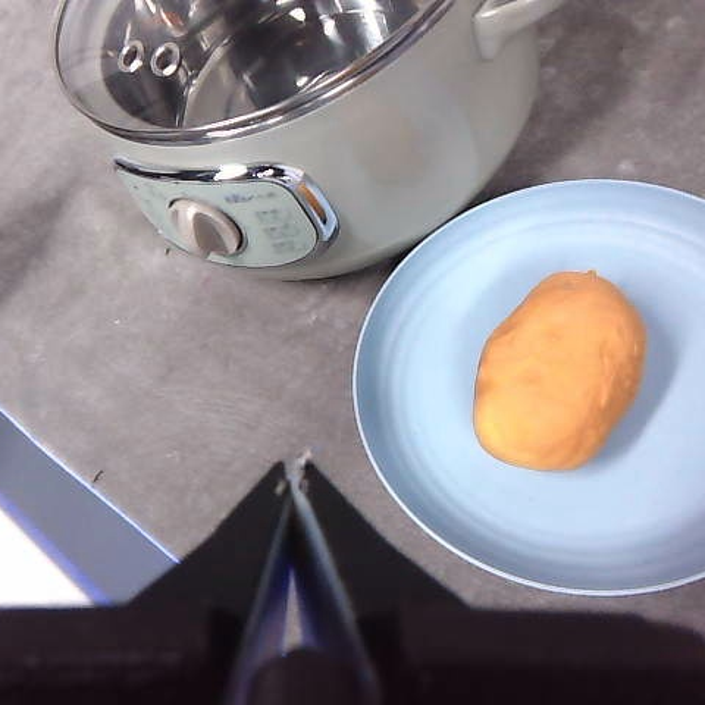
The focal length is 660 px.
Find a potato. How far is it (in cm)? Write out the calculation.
Pixel: (560, 372)
Opposite edges: (498, 458), (617, 288)
Apparent span = sqrt((617 - 498)**2 + (458 - 288)**2) = 208 px
Real span ~ 8.7 cm
Distance from the camera = focal length * real span / apparent span = 660 * 8.7 / 208 = 27.6 cm
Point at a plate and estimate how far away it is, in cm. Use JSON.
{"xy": [677, 500], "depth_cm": 27.5}
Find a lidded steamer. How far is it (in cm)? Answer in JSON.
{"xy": [398, 140], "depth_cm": 29.9}
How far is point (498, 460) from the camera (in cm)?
30.8
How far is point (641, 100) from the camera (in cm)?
37.0
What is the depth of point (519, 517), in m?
0.295
